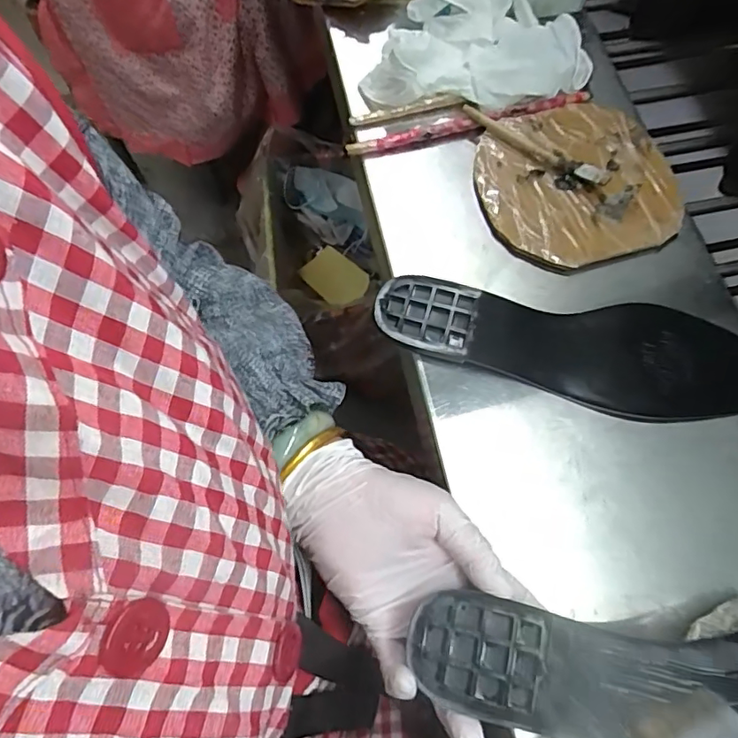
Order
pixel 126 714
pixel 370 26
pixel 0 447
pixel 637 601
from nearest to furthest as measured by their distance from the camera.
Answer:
pixel 0 447
pixel 126 714
pixel 637 601
pixel 370 26

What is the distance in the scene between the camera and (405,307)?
0.39 m

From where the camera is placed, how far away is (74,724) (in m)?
0.17

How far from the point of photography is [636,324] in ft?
1.27

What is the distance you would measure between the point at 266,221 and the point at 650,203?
61.9 centimetres

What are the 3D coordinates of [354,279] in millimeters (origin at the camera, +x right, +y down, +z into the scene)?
(-23, -143, 868)

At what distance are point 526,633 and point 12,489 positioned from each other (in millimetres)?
243

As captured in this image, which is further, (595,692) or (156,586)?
(595,692)

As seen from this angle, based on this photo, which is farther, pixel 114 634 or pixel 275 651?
pixel 275 651

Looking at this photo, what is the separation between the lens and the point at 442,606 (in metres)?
0.29

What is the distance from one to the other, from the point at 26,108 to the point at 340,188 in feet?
2.54

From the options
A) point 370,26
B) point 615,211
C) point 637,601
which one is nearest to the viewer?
point 637,601

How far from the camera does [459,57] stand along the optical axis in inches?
18.27

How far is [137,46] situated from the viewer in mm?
913

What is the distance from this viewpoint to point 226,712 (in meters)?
0.20

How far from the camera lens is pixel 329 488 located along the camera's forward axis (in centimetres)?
30.0

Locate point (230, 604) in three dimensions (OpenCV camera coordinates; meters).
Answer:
(-0.053, 0.091, 0.210)

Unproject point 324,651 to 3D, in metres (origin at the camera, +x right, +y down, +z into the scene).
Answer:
(-0.026, 0.163, 0.316)

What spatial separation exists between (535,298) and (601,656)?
9.09 inches

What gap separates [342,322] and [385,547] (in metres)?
0.53

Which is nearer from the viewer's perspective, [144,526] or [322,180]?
[144,526]

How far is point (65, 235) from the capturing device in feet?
0.56

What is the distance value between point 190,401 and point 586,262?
31.4cm
